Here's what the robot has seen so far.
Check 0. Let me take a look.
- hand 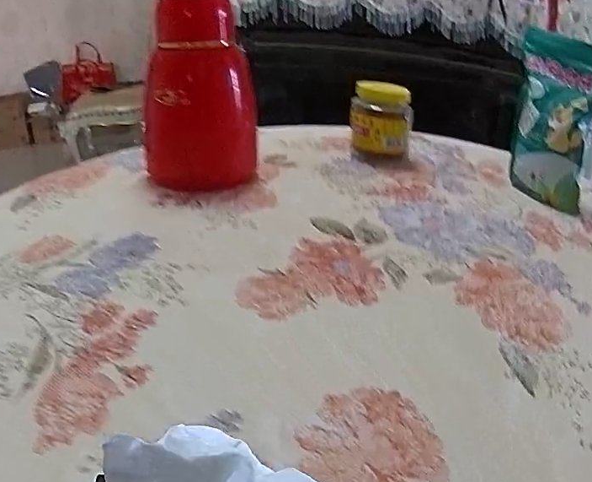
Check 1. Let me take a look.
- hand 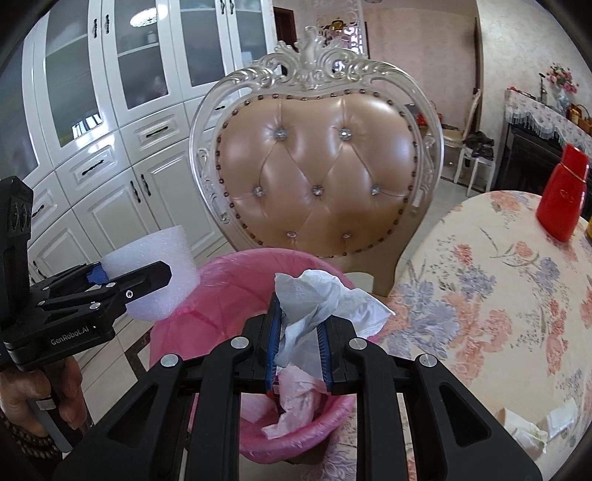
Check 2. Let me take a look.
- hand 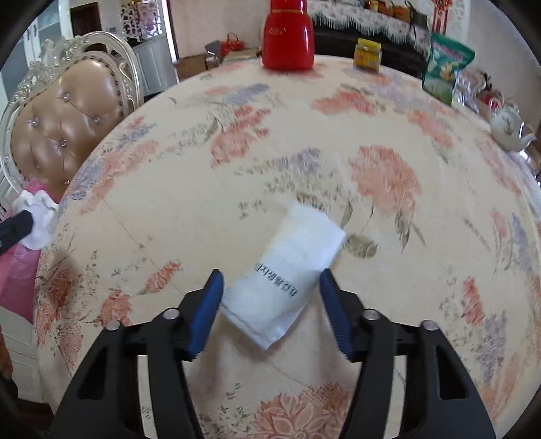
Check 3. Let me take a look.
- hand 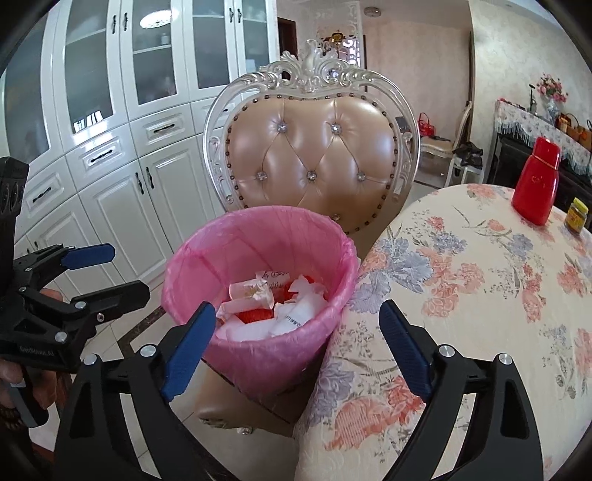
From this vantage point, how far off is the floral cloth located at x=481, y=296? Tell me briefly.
23.5cm, roughly.
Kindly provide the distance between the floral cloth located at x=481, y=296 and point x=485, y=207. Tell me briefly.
Roughly 32.8cm.
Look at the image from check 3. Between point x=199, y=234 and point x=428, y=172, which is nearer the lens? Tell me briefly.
Point x=199, y=234 is nearer the lens.
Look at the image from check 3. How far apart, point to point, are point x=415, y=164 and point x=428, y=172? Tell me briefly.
272.5cm or so.
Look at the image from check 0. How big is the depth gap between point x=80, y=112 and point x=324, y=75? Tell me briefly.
35.8cm, approximately.
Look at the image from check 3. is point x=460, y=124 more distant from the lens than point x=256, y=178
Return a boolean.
true
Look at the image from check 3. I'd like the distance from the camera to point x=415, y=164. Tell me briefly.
48.3cm or so.
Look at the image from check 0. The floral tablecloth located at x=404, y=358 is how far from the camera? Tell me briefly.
That's 35.3cm.
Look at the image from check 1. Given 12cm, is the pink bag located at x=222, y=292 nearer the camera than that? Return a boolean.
false
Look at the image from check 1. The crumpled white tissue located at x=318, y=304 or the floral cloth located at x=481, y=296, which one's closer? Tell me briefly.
The crumpled white tissue is closer.
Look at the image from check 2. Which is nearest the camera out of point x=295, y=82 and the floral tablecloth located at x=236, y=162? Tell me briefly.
The floral tablecloth located at x=236, y=162 is closer.
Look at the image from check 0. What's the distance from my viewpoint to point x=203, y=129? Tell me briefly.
Depth: 57.0cm.
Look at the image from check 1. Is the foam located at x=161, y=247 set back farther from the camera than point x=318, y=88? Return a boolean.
false
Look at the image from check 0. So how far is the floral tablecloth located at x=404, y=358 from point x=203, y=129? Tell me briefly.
Just about 34.6cm.
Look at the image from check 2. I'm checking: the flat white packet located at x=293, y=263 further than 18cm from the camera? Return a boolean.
false
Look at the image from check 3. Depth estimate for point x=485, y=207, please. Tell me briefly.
The camera is 42.0cm from point x=485, y=207.
